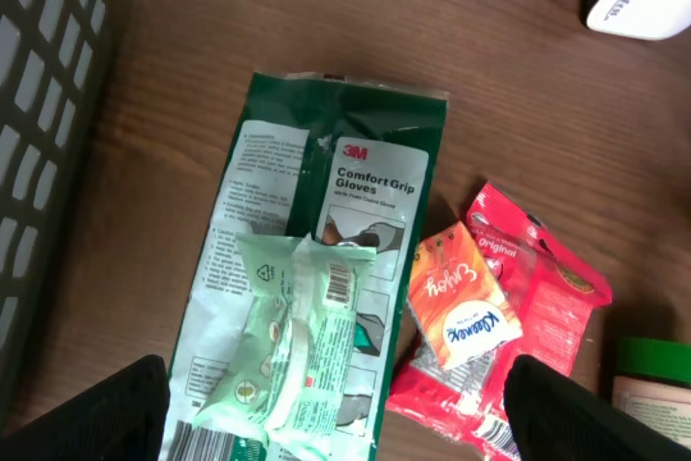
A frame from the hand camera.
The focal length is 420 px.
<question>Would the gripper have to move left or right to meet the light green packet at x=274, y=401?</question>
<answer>left</answer>
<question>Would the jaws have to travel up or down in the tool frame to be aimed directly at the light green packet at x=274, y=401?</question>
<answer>down</answer>
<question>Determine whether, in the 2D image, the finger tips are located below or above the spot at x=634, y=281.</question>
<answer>below</answer>
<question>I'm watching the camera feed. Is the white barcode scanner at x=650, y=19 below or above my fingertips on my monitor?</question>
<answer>above</answer>
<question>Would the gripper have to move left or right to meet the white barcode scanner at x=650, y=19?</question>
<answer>right</answer>
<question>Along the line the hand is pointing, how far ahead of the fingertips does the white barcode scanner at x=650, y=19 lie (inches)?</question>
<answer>12.0</answer>
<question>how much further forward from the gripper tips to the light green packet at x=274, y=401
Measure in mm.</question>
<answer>85</answer>
